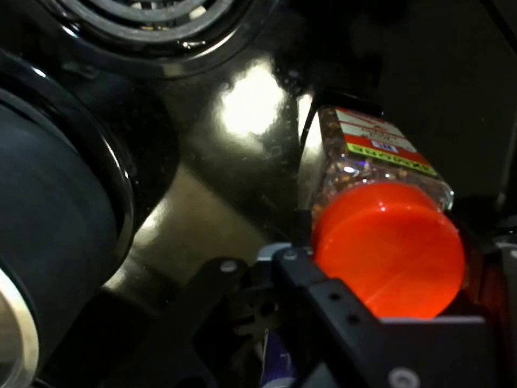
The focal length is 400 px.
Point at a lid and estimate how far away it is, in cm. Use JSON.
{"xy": [385, 237], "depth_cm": 13.7}
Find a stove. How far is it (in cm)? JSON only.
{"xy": [196, 76], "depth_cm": 27.7}
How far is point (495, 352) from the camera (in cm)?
8.7
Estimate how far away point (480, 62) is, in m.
0.278
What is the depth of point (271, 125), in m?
0.295
